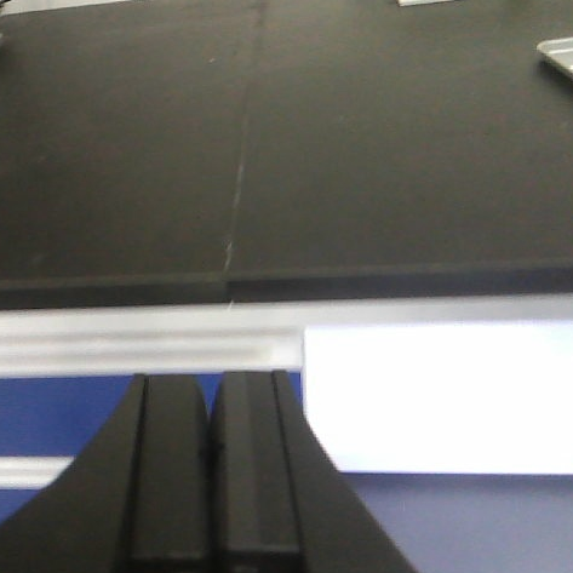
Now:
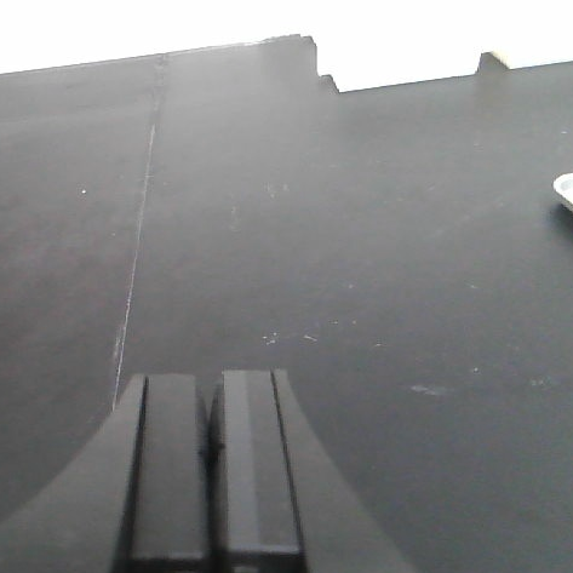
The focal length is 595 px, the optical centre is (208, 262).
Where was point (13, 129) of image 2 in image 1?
[154, 29]
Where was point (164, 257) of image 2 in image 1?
[270, 88]
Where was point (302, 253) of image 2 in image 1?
[363, 85]
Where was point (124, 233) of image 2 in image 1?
[242, 78]
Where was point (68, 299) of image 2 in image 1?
[209, 106]
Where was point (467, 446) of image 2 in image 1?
[447, 152]
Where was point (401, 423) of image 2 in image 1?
[412, 145]
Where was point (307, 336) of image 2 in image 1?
[361, 117]
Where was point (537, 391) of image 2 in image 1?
[495, 133]
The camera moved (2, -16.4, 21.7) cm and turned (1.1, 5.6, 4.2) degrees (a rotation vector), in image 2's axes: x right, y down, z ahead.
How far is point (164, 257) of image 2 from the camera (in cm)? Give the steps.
Same point in image 1: (270, 88)
Lens distortion: small
With the camera's turn undone = (270, 88) rotated by (-1.1, -5.6, -4.2) degrees = (199, 99)
Shift in y = 99 - 257 = -158 px
Pixels from centre = 99 - 262 = -163 px
Depth = (focal length × move down - pixels from centre × move ahead) / shift = (595 × (-16.4) - (-163) × 21.7) / (-158) = (-9758 - (-3537.1)) / (-158) = -6220.9 / (-158) = 39.4 cm
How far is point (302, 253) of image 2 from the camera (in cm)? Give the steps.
Same point in image 1: (363, 85)
Lens distortion: small
With the camera's turn undone = (363, 85) rotated by (-1.1, -5.6, -4.2) degrees = (289, 92)
Shift in y = 92 - 253 = -161 px
Pixels from centre = 92 - 262 = -170 px
Depth = (focal length × move down - pixels from centre × move ahead) / shift = (595 × (-16.4) - (-170) × 21.7) / (-161) = (-9758 - (-3689)) / (-161) = -6069 / (-161) = 37.7 cm
